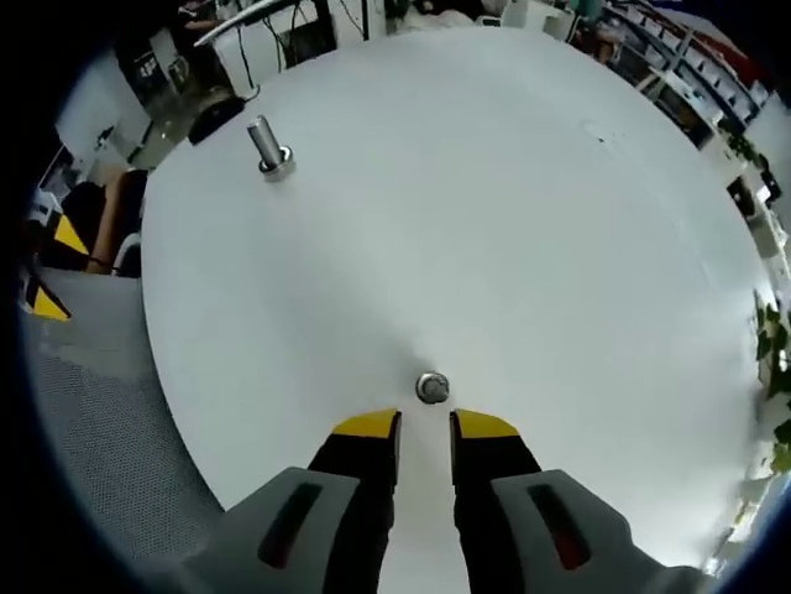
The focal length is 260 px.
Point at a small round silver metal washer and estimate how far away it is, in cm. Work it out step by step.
Position in the image: (433, 387)
Endpoints: (415, 387), (449, 387)
Size in pixels = 449 - 415 = 34 px
Actual size: about 2.1 cm
Distance from the camera = focal length * actual size / size in pixels = 260 * 2.1 / 34 = 16.1 cm
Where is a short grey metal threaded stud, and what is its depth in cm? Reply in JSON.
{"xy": [267, 146], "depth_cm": 17.7}
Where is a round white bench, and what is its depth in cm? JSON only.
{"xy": [519, 198], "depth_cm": 20.2}
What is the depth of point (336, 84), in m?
0.269
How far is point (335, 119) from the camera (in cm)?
23.9
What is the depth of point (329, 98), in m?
0.256
